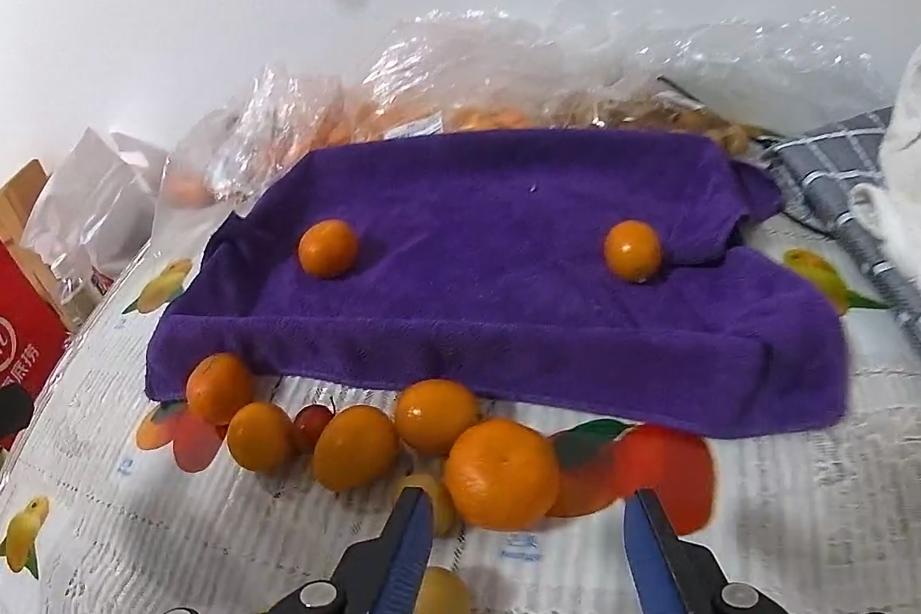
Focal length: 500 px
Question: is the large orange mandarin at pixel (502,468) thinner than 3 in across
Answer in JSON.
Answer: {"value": true}

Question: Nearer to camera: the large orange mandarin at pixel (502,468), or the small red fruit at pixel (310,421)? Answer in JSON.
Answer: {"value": "large orange mandarin"}

